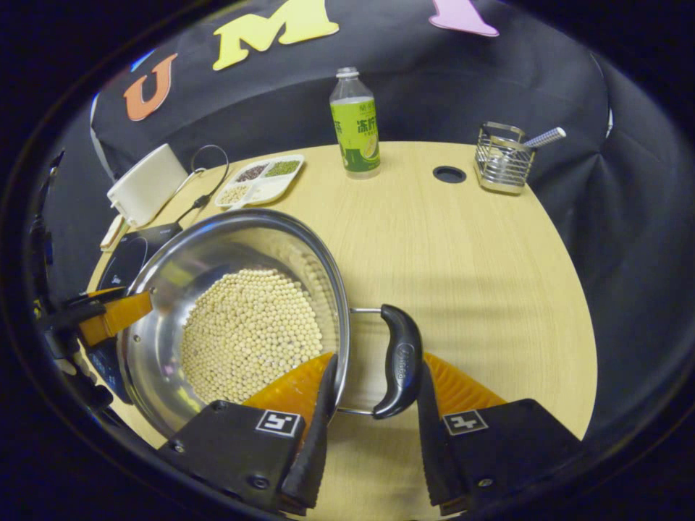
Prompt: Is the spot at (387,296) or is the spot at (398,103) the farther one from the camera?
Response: The spot at (398,103).

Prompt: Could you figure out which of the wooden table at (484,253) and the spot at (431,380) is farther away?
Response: The wooden table at (484,253).

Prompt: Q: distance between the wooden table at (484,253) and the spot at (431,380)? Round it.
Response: Approx. 19 cm.

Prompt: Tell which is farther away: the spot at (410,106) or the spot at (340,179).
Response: The spot at (410,106).

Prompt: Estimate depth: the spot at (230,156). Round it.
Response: Approx. 60 cm.

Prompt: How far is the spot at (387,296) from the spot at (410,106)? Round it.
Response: Approx. 53 cm.

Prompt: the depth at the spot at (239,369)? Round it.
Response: Approx. 18 cm.

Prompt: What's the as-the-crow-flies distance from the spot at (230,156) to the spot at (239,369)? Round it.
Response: Approx. 69 cm.

